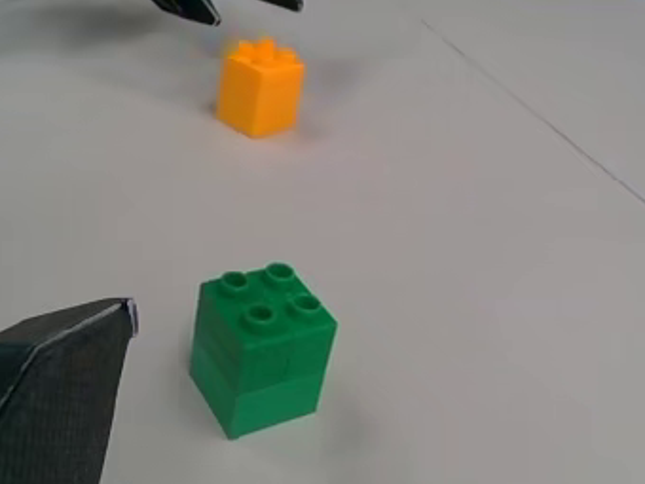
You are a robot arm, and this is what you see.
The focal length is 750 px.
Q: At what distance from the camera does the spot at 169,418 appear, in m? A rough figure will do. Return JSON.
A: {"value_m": 0.22}
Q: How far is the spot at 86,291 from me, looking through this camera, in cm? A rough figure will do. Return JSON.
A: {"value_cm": 26}
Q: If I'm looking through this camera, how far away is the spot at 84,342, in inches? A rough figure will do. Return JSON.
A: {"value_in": 3}
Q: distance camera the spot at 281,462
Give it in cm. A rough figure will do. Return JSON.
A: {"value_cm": 22}
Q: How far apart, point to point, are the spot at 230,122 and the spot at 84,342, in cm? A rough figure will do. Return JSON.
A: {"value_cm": 31}
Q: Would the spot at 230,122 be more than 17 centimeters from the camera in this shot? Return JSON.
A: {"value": true}
